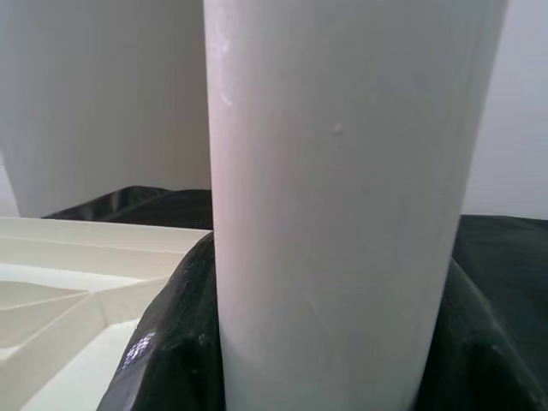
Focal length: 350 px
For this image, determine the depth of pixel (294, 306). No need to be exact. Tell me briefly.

Approximately 2 inches.

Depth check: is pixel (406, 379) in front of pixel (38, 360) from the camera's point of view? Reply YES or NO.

YES

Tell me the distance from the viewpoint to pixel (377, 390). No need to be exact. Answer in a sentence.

Its depth is about 2 inches.

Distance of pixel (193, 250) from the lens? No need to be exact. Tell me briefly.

Looks like 3 inches.

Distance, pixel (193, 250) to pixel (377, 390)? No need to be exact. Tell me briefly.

Just about 2 inches.

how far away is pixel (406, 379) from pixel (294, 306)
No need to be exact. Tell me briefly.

About 1 inch.

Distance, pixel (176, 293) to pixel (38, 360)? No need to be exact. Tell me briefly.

approx 9 inches

